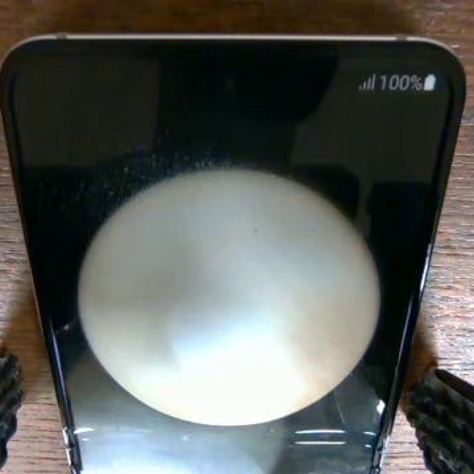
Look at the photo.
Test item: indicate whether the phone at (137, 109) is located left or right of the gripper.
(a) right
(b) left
(b)
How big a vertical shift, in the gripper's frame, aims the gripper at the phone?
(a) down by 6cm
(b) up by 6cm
(b)
